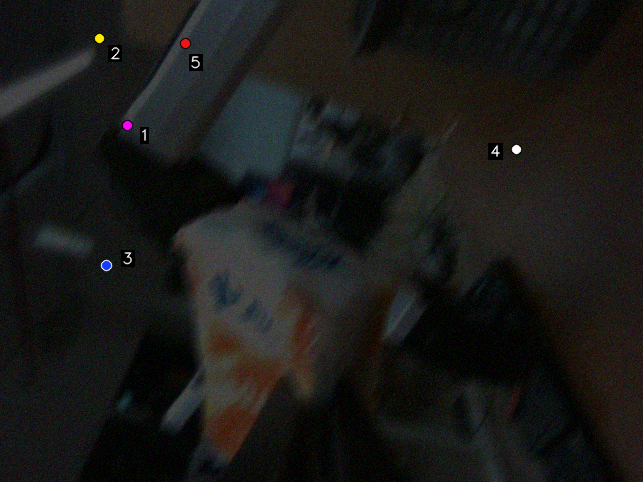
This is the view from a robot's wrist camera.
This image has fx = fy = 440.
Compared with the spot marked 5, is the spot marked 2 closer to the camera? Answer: No.
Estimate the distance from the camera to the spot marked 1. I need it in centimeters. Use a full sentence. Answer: The spot marked 1 has a depth from the camera of 32.5 cm.
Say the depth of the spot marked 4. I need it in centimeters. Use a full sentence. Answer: The camera sees the spot marked 4 at a depth of 65.5 cm.
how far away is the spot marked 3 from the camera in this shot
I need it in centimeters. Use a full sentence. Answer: The depth of the spot marked 3 is 440.3 cm.
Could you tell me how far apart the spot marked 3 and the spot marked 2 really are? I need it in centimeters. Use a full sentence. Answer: The distance separating the spot marked 3 and the spot marked 2 is roughly 216.8 cm.
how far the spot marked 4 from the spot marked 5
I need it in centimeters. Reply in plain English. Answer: Straight-line distance, the spot marked 4 to the spot marked 5: 52.3 cm.
